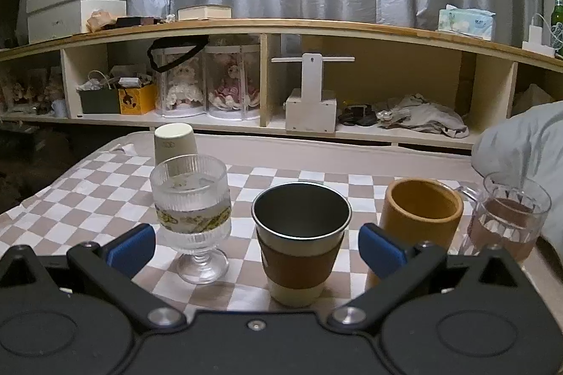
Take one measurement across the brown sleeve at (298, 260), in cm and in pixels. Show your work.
Actual size ≈ 6.1 cm
Endpoints: (263, 260), (334, 262)
Size in the image = √((334 − 263)² + (262 − 260)²) = 71 px
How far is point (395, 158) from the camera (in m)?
0.71
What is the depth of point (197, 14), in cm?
80.5
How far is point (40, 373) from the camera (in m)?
0.03
